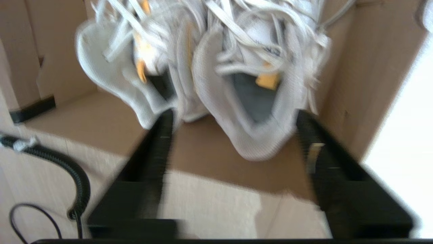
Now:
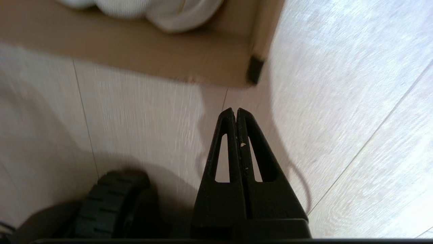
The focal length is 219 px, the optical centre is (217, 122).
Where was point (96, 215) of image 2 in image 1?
out of view
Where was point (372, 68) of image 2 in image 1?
[414, 196]
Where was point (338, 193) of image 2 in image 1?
out of view
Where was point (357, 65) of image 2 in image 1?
[400, 193]
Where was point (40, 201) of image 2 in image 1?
out of view
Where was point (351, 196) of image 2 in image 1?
out of view
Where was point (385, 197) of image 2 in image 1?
out of view
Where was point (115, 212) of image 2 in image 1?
out of view
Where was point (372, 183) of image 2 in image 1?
out of view
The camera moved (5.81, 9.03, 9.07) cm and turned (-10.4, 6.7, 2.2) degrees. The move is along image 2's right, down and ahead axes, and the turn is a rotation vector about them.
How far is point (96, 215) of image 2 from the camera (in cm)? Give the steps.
In image 1: out of view, so can't triangulate
Estimated depth: about 31.2 cm
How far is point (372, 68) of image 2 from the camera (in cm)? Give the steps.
In image 1: (414, 196)
Lens distortion: small
With the camera's turn undone = (414, 196) rotated by (10.4, -6.7, -2.2) degrees = (367, 143)
Disparity in y = 143 - 68 = 75 px
Pixels from centre = 143 - 122 = 21 px
Depth = (focal length * move down - pixels from centre * move ahead) / disparity = (219 * 9.03 - 21 * 9.07) / 75 = (1977.57 - 190.47) / 75 = 1787.1 / 75 = 23.8 cm
